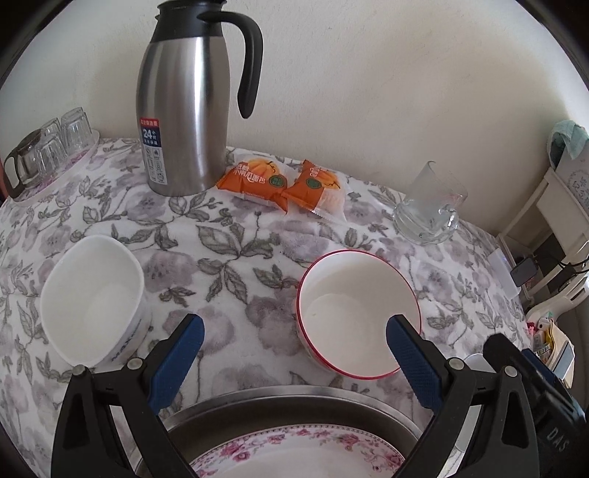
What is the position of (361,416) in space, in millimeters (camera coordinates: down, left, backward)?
(112, -46, -120)

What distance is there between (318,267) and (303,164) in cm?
19.6

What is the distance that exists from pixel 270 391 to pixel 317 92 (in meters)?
0.406

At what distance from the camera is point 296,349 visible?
0.196m

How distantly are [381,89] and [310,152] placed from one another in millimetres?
183

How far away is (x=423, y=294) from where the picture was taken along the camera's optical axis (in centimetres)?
26.2

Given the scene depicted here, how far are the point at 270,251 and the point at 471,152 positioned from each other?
1.515 feet

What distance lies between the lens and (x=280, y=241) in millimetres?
254

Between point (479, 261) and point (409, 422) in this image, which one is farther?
point (479, 261)

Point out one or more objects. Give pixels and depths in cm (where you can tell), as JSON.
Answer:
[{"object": "floral plate", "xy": [294, 456]}, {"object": "metal pan", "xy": [294, 408], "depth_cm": 11.8}, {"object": "red-rimmed bowl", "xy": [353, 313], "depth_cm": 23.0}]

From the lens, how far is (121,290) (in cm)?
18.1

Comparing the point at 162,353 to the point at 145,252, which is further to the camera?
the point at 145,252

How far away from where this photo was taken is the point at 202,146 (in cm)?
24.2

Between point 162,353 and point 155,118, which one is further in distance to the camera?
point 155,118

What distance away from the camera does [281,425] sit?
11.1 centimetres

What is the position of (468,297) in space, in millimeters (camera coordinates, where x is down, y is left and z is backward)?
(71, -280, -277)

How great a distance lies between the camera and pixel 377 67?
0.846ft

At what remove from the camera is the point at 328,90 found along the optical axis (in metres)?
0.304
